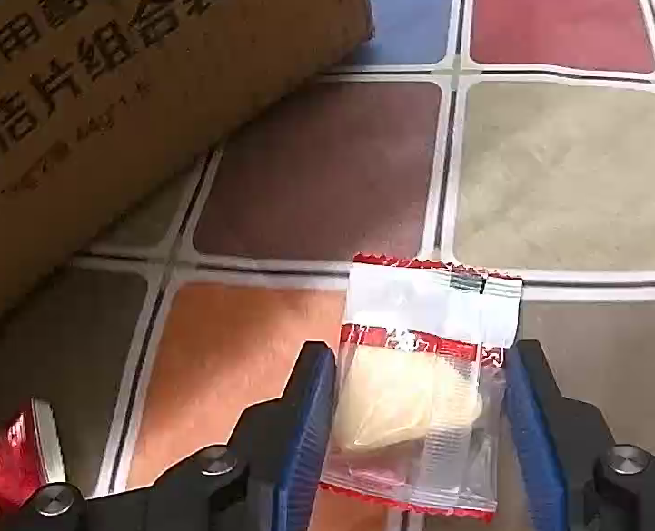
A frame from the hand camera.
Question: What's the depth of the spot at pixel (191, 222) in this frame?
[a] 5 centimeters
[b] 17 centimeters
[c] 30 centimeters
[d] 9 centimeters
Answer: b

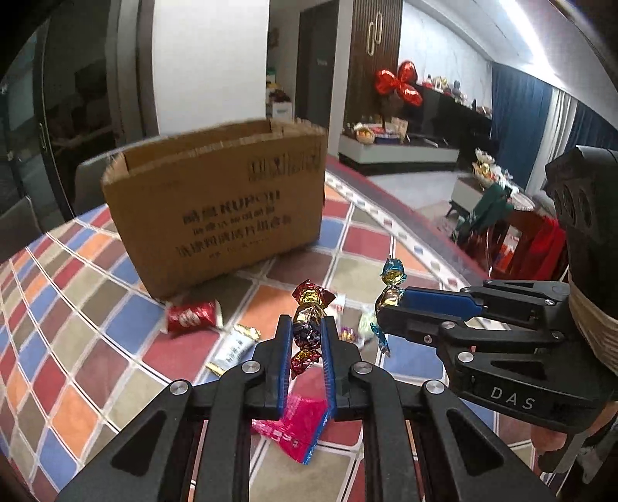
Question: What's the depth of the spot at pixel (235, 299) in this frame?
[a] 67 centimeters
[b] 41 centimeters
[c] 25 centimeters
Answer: c

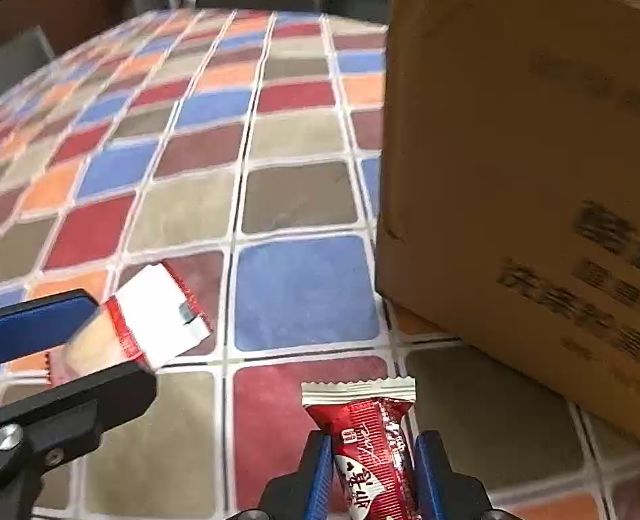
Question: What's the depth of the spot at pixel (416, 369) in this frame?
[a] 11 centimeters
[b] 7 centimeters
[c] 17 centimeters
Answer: c

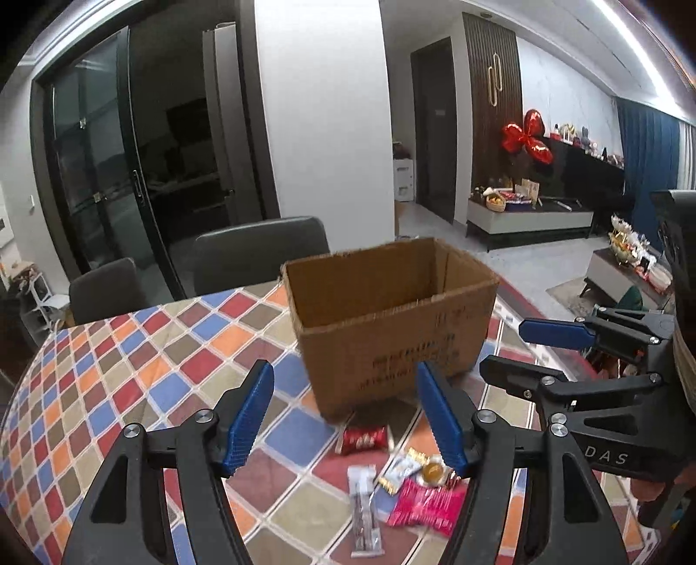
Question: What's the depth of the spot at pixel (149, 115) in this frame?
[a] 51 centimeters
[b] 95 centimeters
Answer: b

